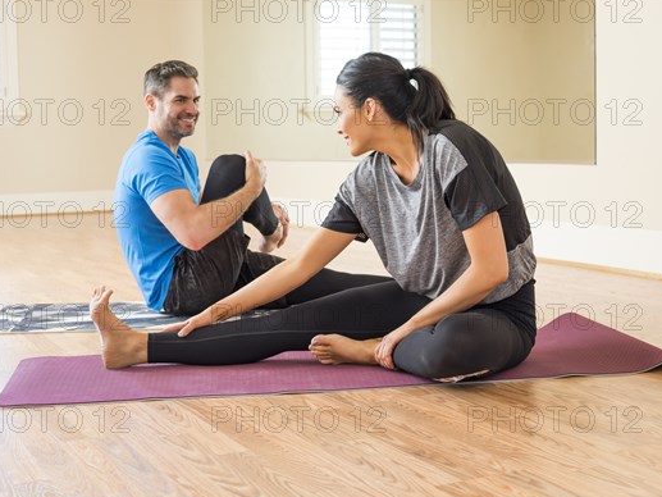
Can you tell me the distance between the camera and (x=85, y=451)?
6.03ft

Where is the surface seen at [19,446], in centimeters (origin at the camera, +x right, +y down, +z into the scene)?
(-59, 37, 188)

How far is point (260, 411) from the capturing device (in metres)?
2.11

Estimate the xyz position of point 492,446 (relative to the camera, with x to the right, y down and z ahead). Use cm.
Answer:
(30, 37, 183)

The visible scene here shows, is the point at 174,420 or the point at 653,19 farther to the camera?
the point at 653,19

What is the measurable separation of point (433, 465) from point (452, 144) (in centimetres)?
77

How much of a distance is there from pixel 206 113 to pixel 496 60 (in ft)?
10.7

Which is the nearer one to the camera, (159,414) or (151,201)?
(159,414)

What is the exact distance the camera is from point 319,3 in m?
6.55

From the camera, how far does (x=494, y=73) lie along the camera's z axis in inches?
200

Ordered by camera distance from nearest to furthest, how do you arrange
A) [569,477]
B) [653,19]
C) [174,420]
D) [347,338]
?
1. [569,477]
2. [174,420]
3. [347,338]
4. [653,19]

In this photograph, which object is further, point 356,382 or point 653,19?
point 653,19

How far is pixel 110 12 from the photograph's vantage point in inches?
321

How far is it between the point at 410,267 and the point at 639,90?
7.66 ft

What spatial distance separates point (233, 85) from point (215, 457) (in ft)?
19.2

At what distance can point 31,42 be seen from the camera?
25.7 feet

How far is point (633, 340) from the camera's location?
8.74 feet

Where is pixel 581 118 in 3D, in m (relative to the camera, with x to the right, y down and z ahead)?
(1.17, -0.60, 4.60)

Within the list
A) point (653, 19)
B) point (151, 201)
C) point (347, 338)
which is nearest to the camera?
point (347, 338)

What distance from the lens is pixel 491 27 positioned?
5.09 m

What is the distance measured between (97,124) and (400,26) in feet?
11.1

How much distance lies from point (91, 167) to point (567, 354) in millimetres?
6299

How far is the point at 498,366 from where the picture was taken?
7.53ft
